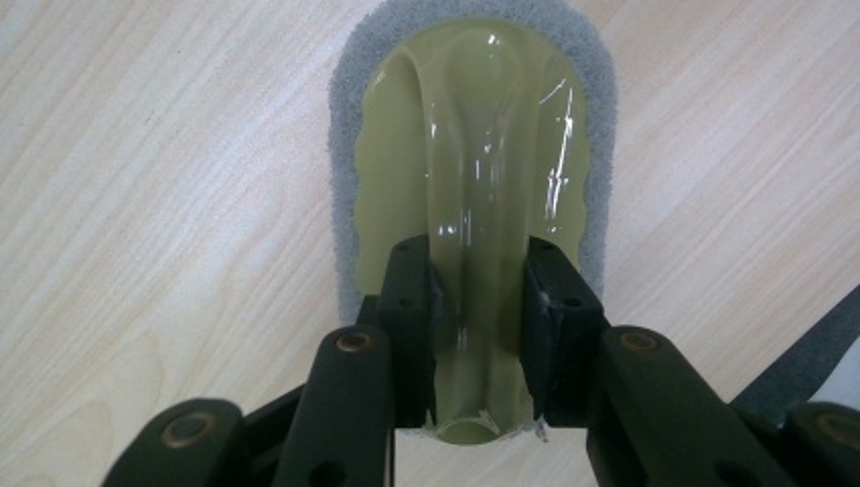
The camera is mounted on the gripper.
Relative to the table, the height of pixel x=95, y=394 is 0.000m.
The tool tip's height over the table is 0.081m.
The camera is 0.186m above the table.
